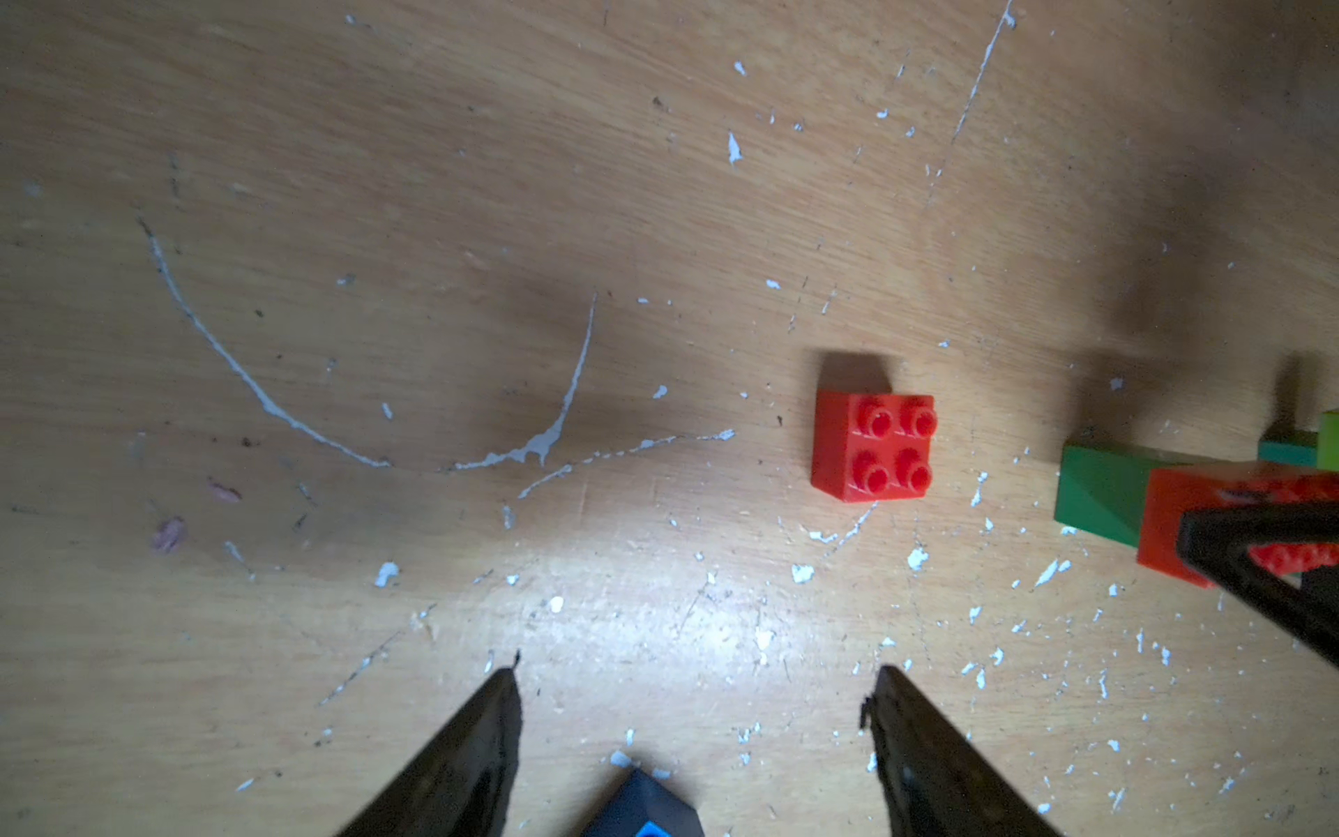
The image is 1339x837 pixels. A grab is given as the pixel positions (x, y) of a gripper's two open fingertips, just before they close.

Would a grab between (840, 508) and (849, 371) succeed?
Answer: Yes

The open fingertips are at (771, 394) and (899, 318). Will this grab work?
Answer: No

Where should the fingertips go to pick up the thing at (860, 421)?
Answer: [[812, 321], [895, 553]]

